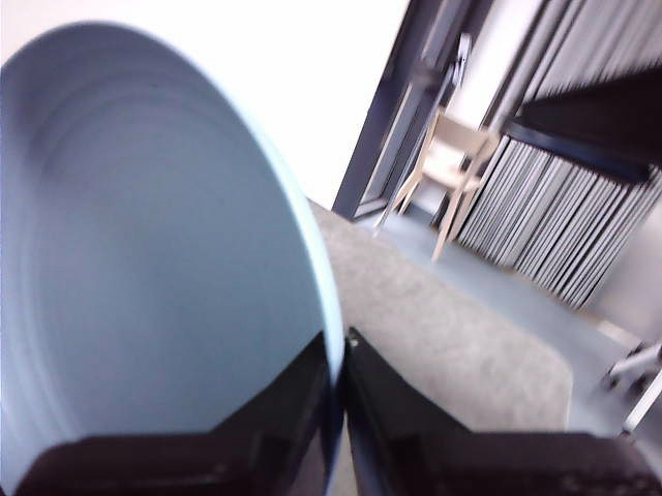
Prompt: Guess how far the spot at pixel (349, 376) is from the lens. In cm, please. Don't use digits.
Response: Eleven centimetres.

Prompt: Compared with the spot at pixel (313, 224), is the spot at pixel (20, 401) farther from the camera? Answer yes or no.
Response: Yes.

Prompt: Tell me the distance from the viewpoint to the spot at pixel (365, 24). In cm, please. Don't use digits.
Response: One hundred thirty-three centimetres.

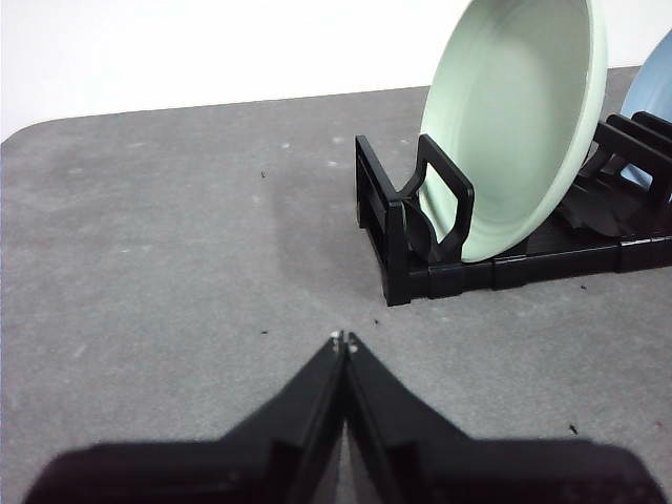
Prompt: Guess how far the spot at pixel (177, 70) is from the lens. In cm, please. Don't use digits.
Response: Seventy centimetres.

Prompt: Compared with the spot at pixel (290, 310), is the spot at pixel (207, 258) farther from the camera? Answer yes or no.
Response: Yes.

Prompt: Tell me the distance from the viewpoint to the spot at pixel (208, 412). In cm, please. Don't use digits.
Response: Twenty-six centimetres.

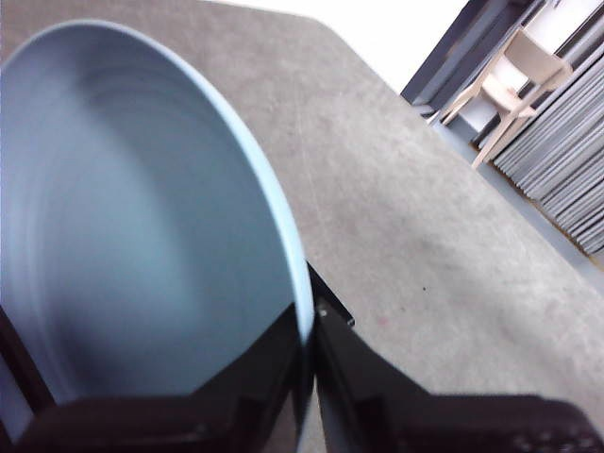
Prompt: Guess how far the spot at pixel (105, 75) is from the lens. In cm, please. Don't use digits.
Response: Sixteen centimetres.

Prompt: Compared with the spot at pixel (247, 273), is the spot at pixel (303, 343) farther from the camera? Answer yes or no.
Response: No.

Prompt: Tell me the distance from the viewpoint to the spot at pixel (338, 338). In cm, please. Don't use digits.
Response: Ten centimetres.

